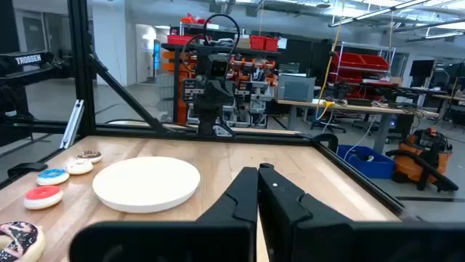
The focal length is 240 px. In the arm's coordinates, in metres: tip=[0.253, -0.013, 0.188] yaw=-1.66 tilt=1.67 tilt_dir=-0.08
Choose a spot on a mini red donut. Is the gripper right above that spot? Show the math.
Mini red donut: pixel (44, 196)
Going straight down, the gripper lands: below the picture
Offset right in the picture ≈ -0.297 m
Offset up in the picture ≈ 0.231 m
Picture right, in the arm's axes = (cos(yaw), sin(yaw)) = (cos(-1.66), sin(-1.66)) = (-0.089, -0.996)
Picture up, in the arm's axes = (-sin(yaw), cos(yaw)) = (0.996, -0.089)
Move = offset right · picture right + offset up · picture up = -0.297 · (-0.089, -0.996) + 0.231 · (0.996, -0.089) = (0.257, 0.275) m
Target = tip + move = (0.253, -0.013) + (0.257, 0.275) = (0.510, 0.262) m
Length of the move = √(0.257² + 0.275²) = 0.376 m
Lined up (within 0.02 m)? 0.376 ≥ 0.02, so no
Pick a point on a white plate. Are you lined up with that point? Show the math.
White plate: pixel (144, 185)
Going straight down, the gripper lands: below the picture
Offset right in the picture ≈ -0.165 m
Offset up in the picture ≈ 0.302 m
Picture right, in the arm's axes = (cos(yaw), sin(yaw)) = (cos(-1.66), sin(-1.66)) = (-0.089, -0.996)
Picture up, in the arm's axes = (-sin(yaw), cos(yaw)) = (0.996, -0.089)
Move = offset right · picture right + offset up · picture up = -0.165 · (-0.089, -0.996) + 0.302 · (0.996, -0.089) = (0.315, 0.137) m
Target = tip + move = (0.253, -0.013) + (0.315, 0.137) = (0.568, 0.124) m
Length of the move = √(0.315² + 0.137²) = 0.344 m
Lined up (within 0.02 m)? 0.344 ≥ 0.02, so no
